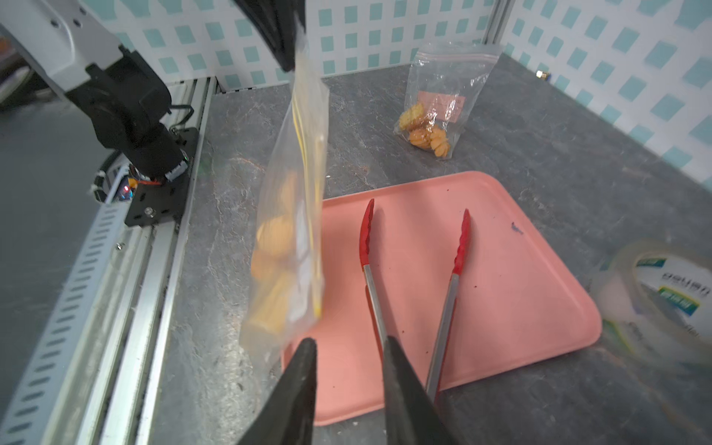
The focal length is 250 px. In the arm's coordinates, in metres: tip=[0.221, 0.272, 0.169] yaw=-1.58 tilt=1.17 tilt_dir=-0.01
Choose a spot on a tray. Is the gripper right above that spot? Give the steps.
Tray: at (527, 316)
Spot straight below the gripper: (353, 405)
Error right in the picture ≈ 0.175 m
Error up in the picture ≈ 0.069 m
Picture right, in the arm's axes = (cos(yaw), sin(yaw)) = (cos(-1.58), sin(-1.58)) = (-0.009, -1.000)
Picture up, in the arm's axes = (-sin(yaw), cos(yaw)) = (1.000, -0.009)
Move = error right × picture right + error up × picture up = 0.175 × (-0.009, -1.000) + 0.069 × (1.000, -0.009) = (0.067, -0.176) m
Target = tip + move = (0.221, 0.272) + (0.067, -0.176) = (0.288, 0.096) m
Length of the move = √(0.067² + (-0.176)²) = 0.188 m
Lined up (within 0.02 m)? 0.188 ≥ 0.02, so no
